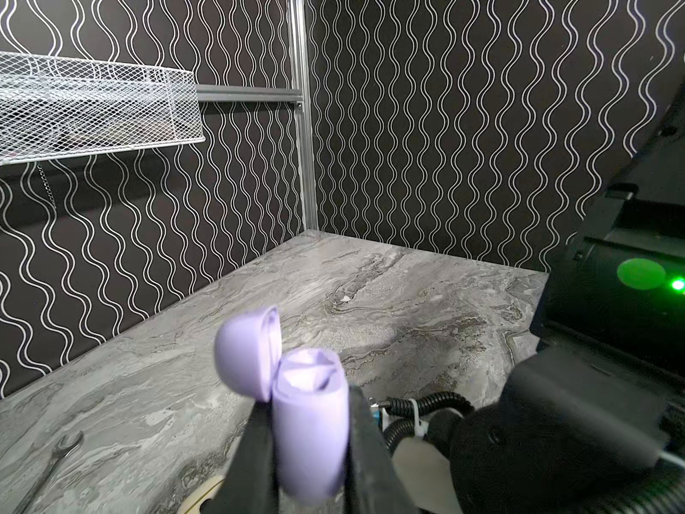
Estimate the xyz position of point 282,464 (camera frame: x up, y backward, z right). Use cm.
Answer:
(-4.7, -7.1, -1.5)

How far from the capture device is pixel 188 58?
0.565 meters

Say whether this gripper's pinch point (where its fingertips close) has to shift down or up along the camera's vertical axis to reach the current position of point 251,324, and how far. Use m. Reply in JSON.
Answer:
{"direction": "up", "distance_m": 0.029}

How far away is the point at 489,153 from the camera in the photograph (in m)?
0.681

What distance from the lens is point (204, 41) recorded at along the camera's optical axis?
58.7 centimetres

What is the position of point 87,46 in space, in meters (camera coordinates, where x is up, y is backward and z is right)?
(0.329, -0.420, -0.427)

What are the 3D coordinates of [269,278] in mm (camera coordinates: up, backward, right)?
(-47, -684, -180)

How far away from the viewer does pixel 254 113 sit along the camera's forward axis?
29.20 inches

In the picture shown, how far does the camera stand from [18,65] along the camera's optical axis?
354 millimetres

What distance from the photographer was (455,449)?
0.139 metres

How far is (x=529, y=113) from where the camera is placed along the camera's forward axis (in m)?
0.617

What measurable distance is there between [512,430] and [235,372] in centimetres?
11.0

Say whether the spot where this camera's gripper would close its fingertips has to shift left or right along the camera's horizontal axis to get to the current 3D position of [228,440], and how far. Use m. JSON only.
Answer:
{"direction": "left", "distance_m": 0.127}

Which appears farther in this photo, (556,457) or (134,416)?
(134,416)

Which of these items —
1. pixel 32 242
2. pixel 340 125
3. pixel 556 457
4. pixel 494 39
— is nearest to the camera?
pixel 556 457

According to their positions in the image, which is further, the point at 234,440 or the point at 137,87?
the point at 137,87

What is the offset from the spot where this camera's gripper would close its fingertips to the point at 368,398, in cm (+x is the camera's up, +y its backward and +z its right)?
(-12.8, -29.9, 4.2)

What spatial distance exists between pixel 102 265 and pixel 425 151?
756mm

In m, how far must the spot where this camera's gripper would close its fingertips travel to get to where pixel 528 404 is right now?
0.083

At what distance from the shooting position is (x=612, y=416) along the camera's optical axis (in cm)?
10.6

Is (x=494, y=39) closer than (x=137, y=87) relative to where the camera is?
No

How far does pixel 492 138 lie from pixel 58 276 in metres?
0.888

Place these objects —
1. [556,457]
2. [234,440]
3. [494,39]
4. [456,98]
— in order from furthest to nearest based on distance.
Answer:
[456,98]
[494,39]
[234,440]
[556,457]

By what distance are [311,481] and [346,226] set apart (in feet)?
2.988

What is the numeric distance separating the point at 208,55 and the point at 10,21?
0.329 metres

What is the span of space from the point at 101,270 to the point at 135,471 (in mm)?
350

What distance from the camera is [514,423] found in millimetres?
122
